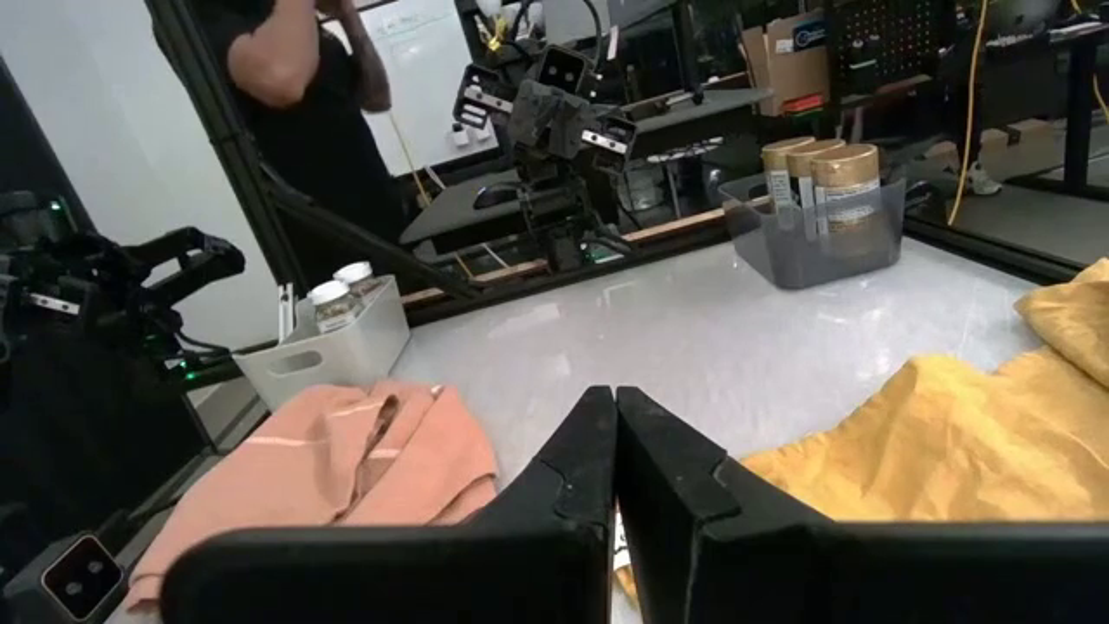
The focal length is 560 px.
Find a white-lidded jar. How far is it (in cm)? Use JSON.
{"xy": [337, 304], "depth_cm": 61.2}
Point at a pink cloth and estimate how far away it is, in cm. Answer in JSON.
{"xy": [359, 458], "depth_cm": 40.4}
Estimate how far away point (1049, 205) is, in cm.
238.8
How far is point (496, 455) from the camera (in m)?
0.43
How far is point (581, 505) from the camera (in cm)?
6.2
